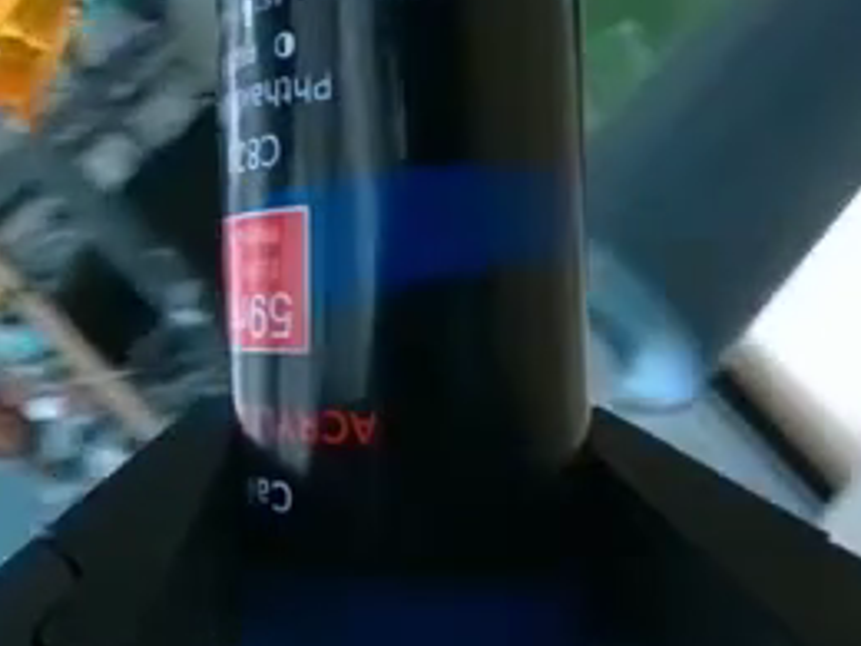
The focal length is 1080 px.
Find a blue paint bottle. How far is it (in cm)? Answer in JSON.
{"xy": [402, 154], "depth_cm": 8.5}
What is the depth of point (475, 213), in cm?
8.5
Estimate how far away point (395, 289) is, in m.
0.085
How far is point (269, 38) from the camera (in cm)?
8.9
